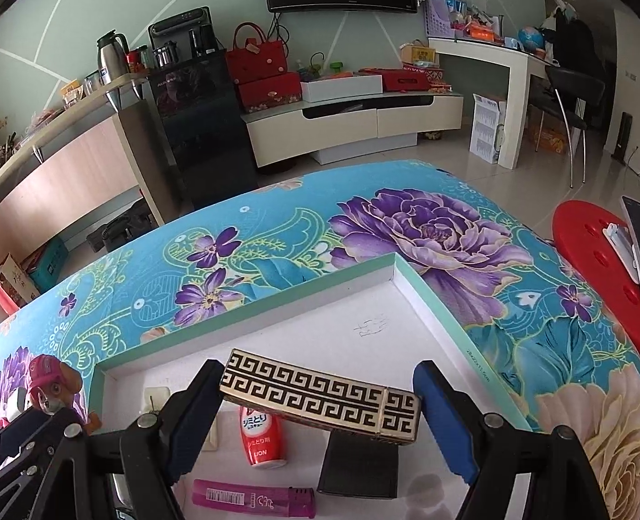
Operator: camera-to-shallow tray seen at (430, 299) minus camera-to-pink lighter seen at (252, 499), in millimetres? Digits only.
Robot: 82
Operator: Estimate the camera's range to the black block seen at (360, 464). (in millimetres) Digits only.
Robot: 117
Operator: Between the spot at pixel (292, 108) and the red bottle seen at (262, 437), which is nearer the lens?
Robot: red bottle seen at (262, 437)
Operator: The long patterned box seen at (319, 393) — depth, in millimetres? Digits only.
Robot: 95
Operator: In terms of distance from the camera, does the spot at pixel (366, 142) exceed the spot at pixel (266, 428)? (Y/N)
Robot: Y
Operator: Can you estimate how far the long patterned box seen at (319, 393) is from the spot at pixel (297, 128), in millimetres? Digits only.
Robot: 1303
Operator: Say the depth of the spot at pixel (366, 59). (in millimetres) Digits only.
Robot: 1407
Operator: Which is nearer to us in this shot, the spot at pixel (194, 491) or the spot at pixel (349, 119)?
Robot: spot at pixel (194, 491)
